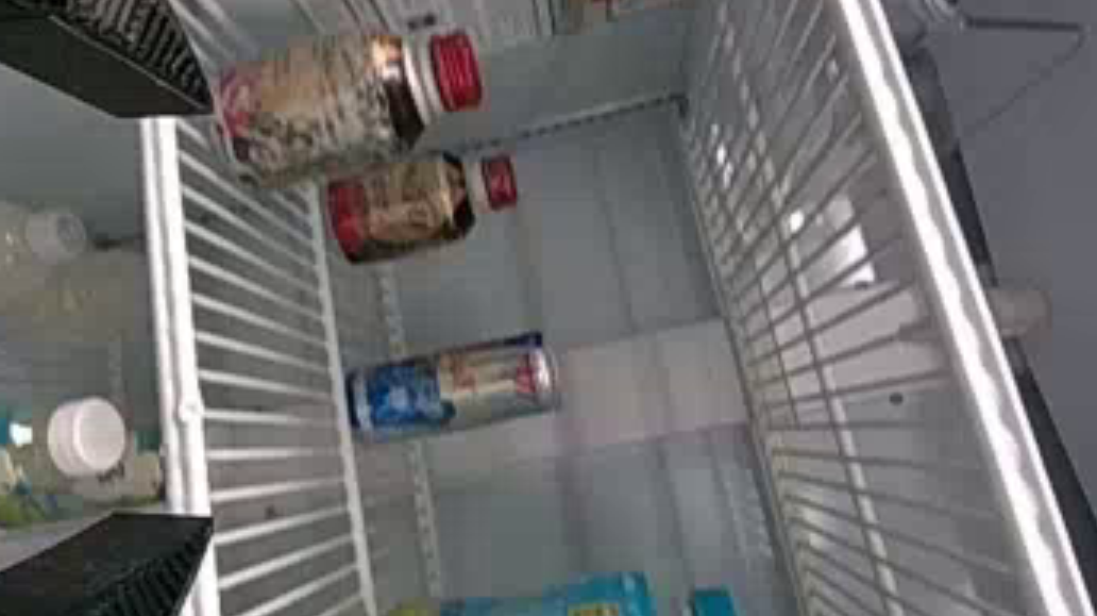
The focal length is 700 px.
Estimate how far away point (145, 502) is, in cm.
47.6
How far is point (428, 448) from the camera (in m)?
0.592
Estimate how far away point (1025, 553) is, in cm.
20.6
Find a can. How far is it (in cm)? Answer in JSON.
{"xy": [483, 384], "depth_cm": 42.0}
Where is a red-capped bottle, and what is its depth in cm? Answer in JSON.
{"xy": [403, 209], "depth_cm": 46.3}
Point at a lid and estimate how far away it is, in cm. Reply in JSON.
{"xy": [87, 435], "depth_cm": 35.9}
